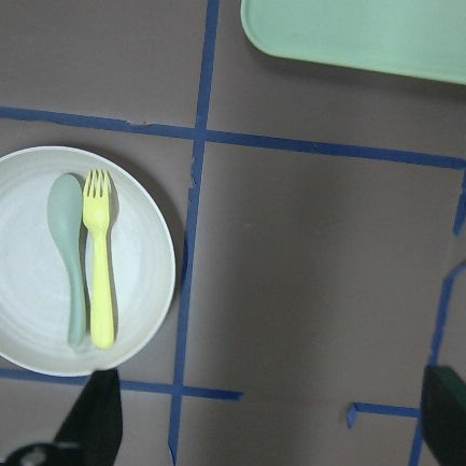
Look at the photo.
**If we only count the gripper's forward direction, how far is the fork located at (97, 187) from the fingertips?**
27.9 centimeters.

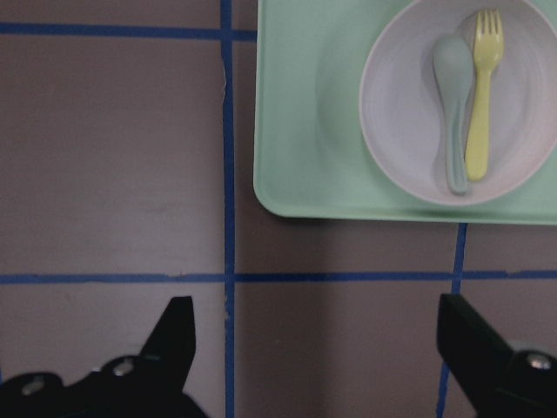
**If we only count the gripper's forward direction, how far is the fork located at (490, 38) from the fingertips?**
24.2 centimeters.

